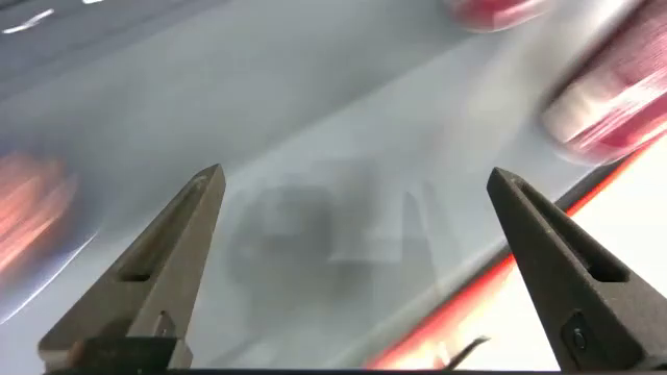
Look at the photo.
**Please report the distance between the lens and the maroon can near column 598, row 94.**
Roughly 195 mm.

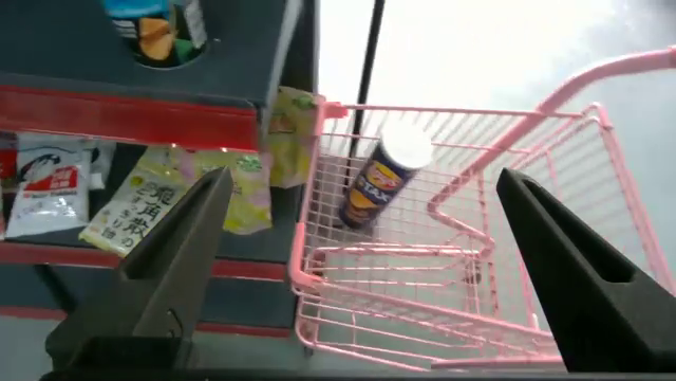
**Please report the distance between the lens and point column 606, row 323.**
Roughly 70 mm.

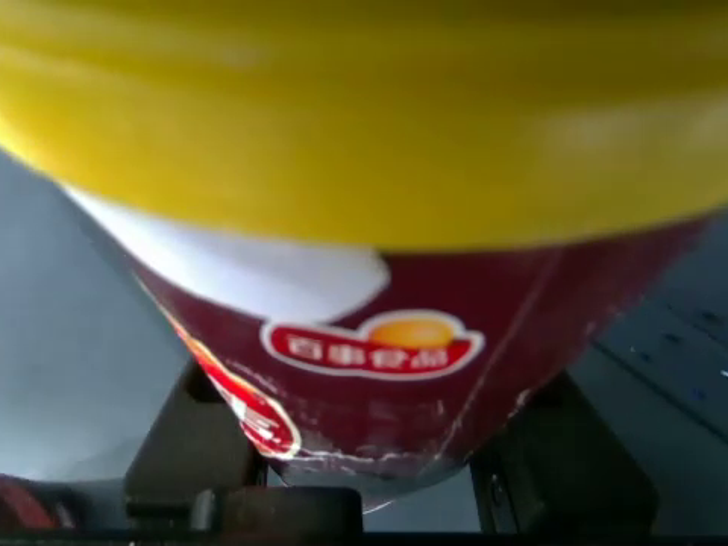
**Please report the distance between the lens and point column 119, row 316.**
Roughly 257 mm.

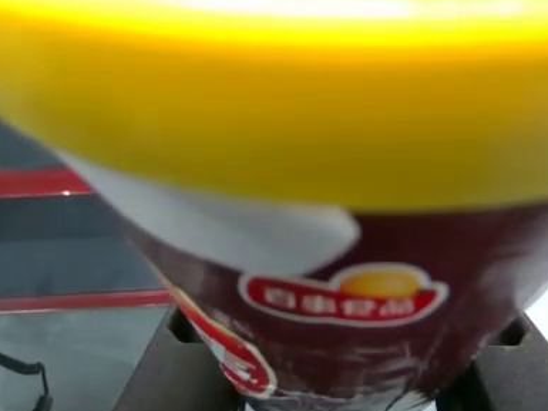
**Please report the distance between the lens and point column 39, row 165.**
Roughly 654 mm.

